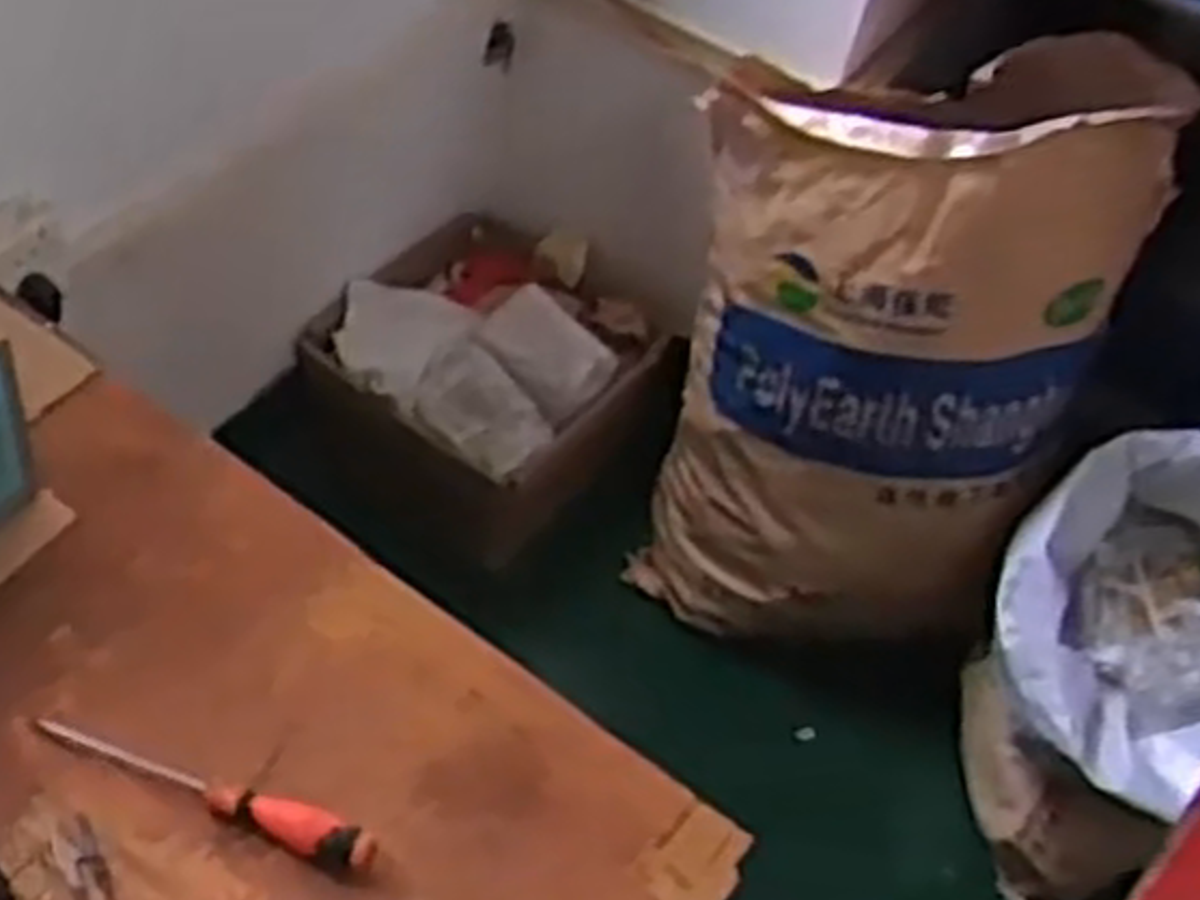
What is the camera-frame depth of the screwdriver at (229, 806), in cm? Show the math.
Edge pixels: (43, 718), (367, 872)
Physical span across the view ≈ 21.2 cm
Span in the image = √((367 - 43)² + (872 - 718)²) = 359 px
Focal length ≈ 1660 px
Distance = focal length · physical span / span in the image = 1660 · 21.2 / 359 = 98.0 cm
